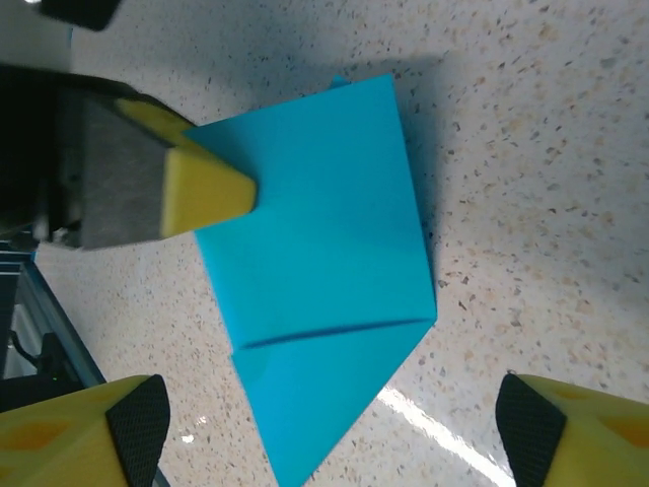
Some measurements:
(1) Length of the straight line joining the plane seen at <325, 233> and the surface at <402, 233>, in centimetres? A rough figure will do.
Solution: 3
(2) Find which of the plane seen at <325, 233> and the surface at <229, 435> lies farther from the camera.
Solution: surface at <229, 435>
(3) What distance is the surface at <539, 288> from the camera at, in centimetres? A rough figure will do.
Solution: 14
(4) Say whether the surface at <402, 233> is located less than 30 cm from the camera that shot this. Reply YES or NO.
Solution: YES
